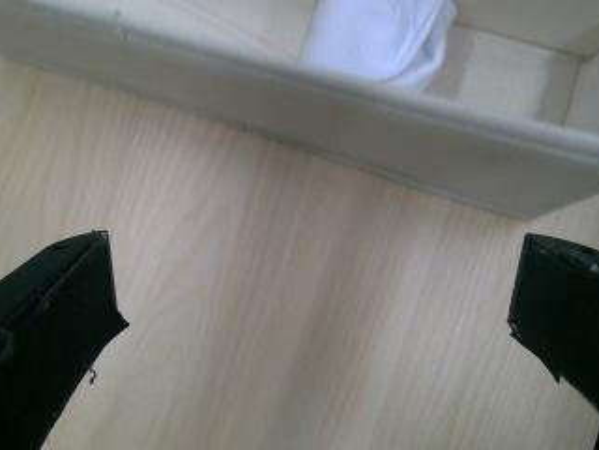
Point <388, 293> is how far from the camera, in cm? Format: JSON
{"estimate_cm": 24.6}

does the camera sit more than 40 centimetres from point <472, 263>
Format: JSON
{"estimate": false}

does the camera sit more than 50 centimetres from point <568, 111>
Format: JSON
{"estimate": false}

